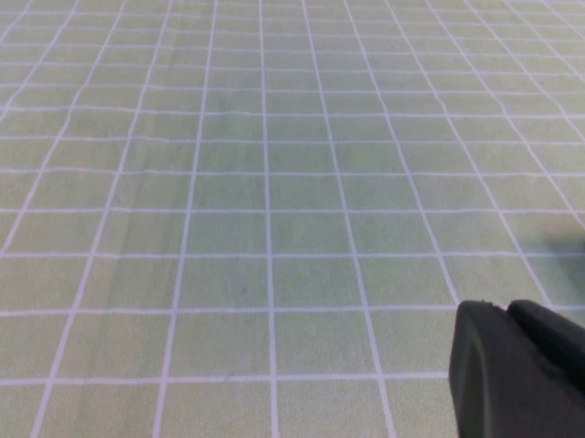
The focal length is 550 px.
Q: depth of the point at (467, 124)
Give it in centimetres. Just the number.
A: 43.3
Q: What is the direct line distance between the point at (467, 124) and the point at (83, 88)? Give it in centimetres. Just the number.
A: 30.7
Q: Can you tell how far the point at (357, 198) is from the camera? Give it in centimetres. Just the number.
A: 35.7
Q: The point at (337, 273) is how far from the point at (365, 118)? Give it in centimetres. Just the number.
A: 17.5
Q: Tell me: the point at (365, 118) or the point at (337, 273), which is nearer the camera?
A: point at (337, 273)
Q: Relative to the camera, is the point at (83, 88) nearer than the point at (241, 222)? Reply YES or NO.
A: NO
